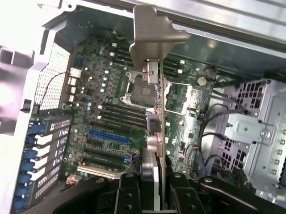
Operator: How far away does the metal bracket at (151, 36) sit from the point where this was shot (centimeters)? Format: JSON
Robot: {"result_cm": 8.7}
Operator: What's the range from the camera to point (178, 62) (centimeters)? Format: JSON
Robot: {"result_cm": 37.8}
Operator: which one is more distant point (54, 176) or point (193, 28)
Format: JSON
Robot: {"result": "point (54, 176)"}
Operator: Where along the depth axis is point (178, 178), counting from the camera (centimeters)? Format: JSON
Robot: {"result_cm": 10.4}
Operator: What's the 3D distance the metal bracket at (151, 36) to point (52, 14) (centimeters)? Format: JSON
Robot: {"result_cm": 21.4}
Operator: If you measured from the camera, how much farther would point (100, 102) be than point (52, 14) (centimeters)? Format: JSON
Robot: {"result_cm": 15.2}
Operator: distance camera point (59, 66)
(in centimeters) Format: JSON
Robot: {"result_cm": 31.5}
